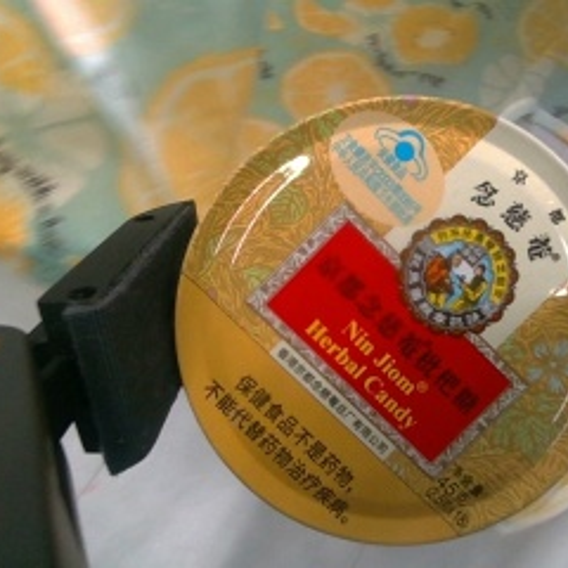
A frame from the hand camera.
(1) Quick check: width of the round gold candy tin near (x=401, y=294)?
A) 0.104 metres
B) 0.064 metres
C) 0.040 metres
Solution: B) 0.064 metres
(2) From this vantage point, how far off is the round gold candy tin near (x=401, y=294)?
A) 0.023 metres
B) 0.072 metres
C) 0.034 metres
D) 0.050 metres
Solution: B) 0.072 metres
